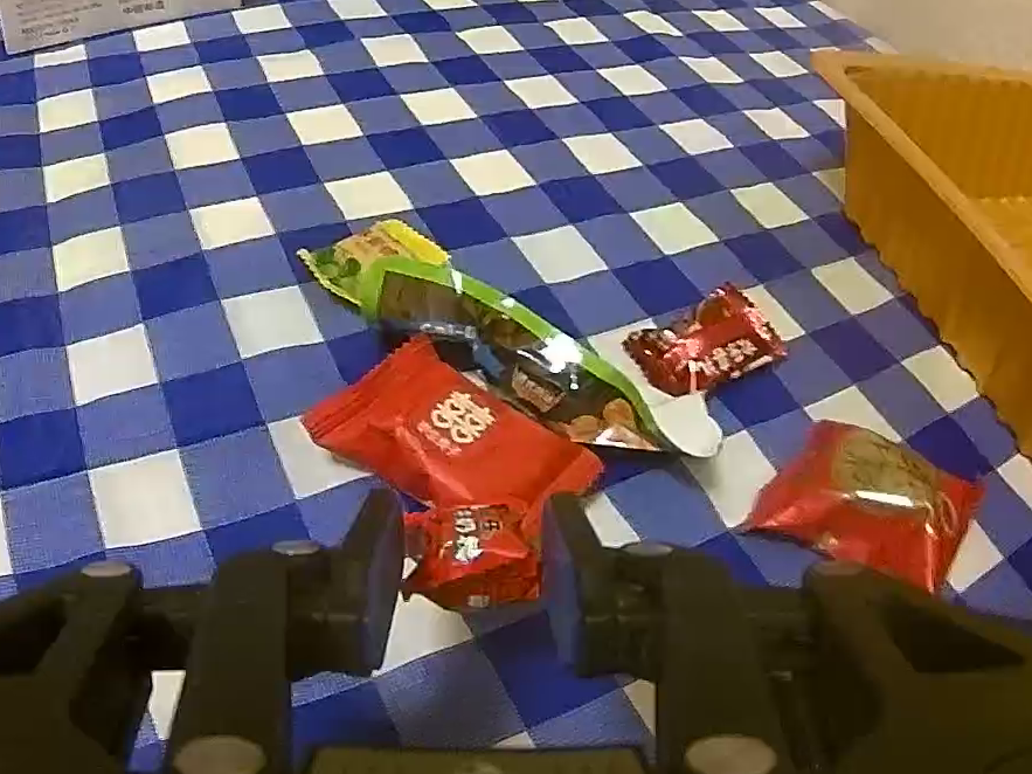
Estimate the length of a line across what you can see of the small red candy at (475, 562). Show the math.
Actual span ≈ 1.9 cm
Edge pixels: (475, 505), (475, 608)
Span in the image = 608 - 505 = 103 px
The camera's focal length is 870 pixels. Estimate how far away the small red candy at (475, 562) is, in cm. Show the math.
Depth = focal length * actual span / span in the image = 870 * 1.9 / 103 = 16.0 cm
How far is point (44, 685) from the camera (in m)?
0.065
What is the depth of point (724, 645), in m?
0.078
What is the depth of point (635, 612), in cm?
9.7
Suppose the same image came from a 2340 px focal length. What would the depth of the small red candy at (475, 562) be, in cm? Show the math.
Depth = focal length * actual span / span in the image = 2340 * 1.9 / 103 = 43.2 cm
